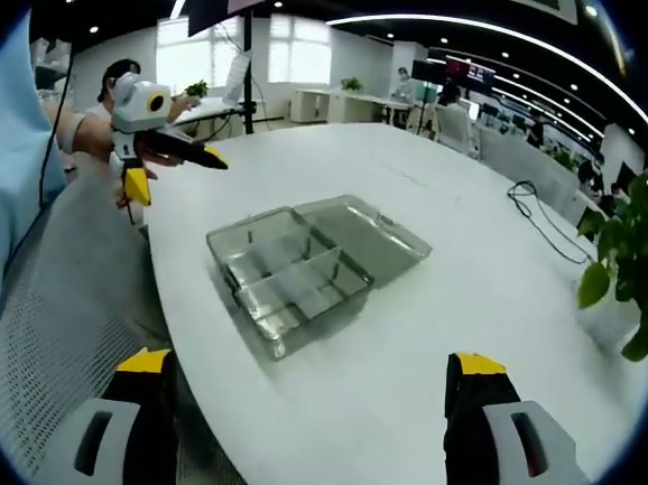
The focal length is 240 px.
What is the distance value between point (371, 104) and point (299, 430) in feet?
14.407

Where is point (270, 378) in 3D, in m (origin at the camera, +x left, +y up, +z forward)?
(0.045, -0.118, 0.178)

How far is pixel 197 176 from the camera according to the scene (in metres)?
0.492

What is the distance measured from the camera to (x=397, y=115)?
357.4 centimetres

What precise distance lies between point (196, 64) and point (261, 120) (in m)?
1.874

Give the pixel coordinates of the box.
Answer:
[302,263]

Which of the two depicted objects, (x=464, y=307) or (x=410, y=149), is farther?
(x=410, y=149)

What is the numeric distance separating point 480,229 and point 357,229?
0.284 meters

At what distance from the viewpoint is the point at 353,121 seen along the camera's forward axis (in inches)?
142.27

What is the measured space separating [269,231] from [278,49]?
5203mm

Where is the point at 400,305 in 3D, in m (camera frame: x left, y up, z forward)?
(-0.087, -0.070, 0.252)

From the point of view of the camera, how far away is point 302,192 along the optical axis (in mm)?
444

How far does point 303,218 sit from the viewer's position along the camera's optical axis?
0.969 ft

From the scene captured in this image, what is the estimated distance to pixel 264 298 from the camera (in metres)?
0.219

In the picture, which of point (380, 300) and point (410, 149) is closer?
point (380, 300)

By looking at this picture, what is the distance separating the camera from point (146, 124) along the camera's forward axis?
21.4 centimetres

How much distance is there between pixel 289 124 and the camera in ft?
13.729

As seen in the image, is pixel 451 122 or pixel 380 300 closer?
pixel 380 300
